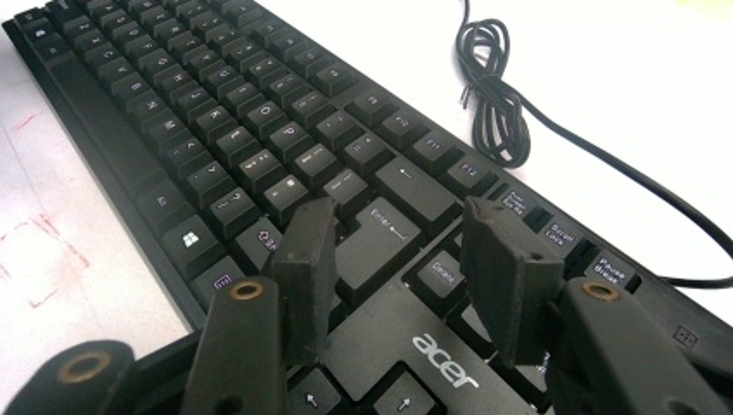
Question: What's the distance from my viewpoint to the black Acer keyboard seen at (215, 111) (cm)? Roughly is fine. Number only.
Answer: 17

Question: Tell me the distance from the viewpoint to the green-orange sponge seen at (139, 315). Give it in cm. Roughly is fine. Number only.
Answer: Can't see any green-orange sponge.

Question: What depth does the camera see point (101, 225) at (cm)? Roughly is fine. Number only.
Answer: 16

